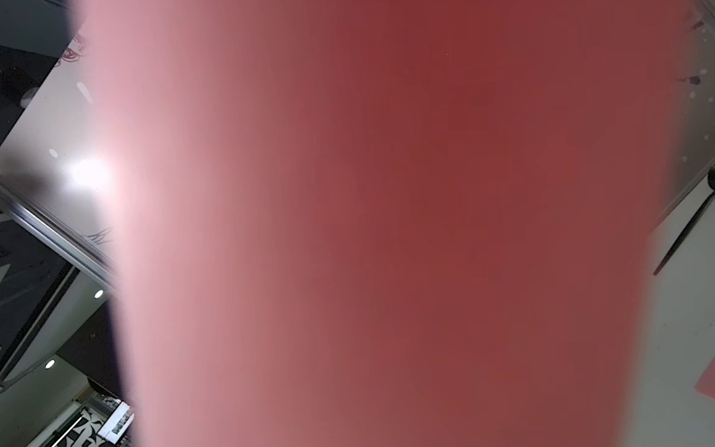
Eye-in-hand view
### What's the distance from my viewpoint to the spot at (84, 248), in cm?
76.6

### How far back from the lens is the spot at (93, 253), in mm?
770

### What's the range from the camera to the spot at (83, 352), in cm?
84.6

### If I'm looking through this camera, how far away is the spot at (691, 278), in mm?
568

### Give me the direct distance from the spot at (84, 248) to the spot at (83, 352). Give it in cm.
22.3

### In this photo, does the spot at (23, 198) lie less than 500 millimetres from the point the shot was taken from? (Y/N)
N

